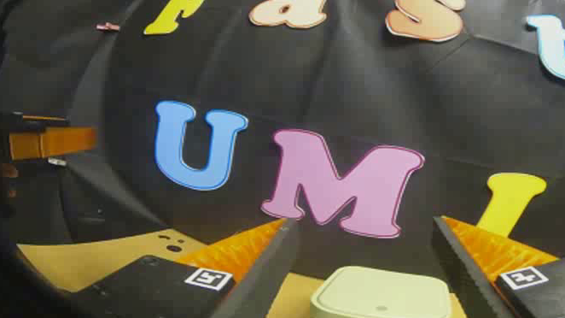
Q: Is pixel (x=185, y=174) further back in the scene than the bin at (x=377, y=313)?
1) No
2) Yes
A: 2) Yes
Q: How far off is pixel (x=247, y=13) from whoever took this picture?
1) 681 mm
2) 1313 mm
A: 1) 681 mm
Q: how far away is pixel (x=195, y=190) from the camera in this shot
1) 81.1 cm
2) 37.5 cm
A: 1) 81.1 cm
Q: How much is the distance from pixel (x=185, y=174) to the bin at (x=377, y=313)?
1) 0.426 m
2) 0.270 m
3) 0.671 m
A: 3) 0.671 m
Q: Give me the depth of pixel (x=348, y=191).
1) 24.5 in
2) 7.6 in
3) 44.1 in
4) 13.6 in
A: 1) 24.5 in
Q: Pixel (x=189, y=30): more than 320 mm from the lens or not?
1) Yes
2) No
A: 1) Yes
